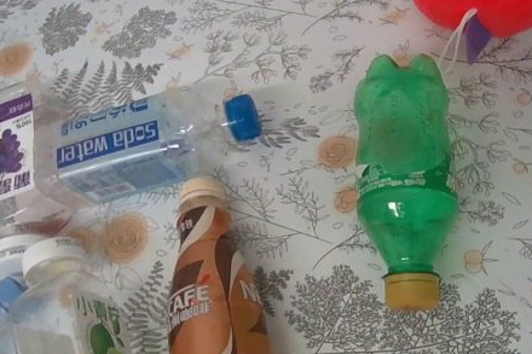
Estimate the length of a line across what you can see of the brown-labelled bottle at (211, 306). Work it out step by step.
Physical size ≈ 5.4 cm
Edge pixels: (168, 308), (261, 305)
Size in the image = √((261 - 168)² + (308 - 305)²) = 93 px
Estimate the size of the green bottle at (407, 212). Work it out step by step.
Physical size ≈ 14.9 cm
Edge pixels: (403, 68), (411, 310)
Size in the image = √((411 - 403)² + (310 - 68)²) = 242 px
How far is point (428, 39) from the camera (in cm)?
37.1
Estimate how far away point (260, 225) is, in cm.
34.4
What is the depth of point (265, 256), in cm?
33.4
